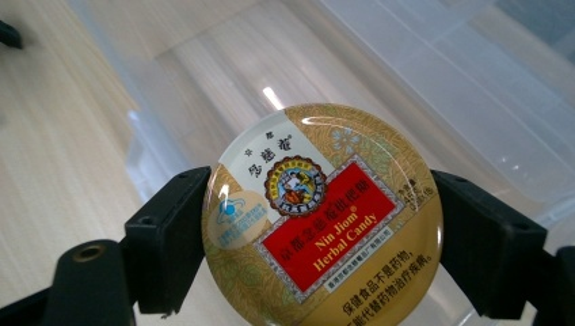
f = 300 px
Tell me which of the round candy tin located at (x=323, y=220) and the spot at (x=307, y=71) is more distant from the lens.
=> the spot at (x=307, y=71)
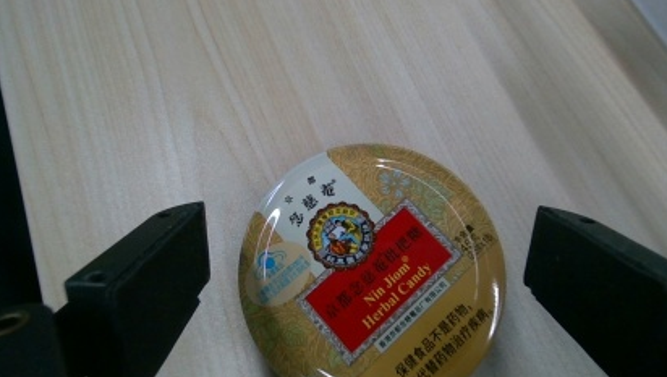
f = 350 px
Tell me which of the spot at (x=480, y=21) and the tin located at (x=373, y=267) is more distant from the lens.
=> the spot at (x=480, y=21)
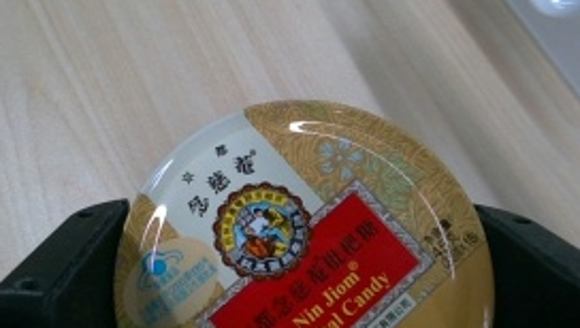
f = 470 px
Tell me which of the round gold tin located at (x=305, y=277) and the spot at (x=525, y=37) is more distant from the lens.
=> the spot at (x=525, y=37)
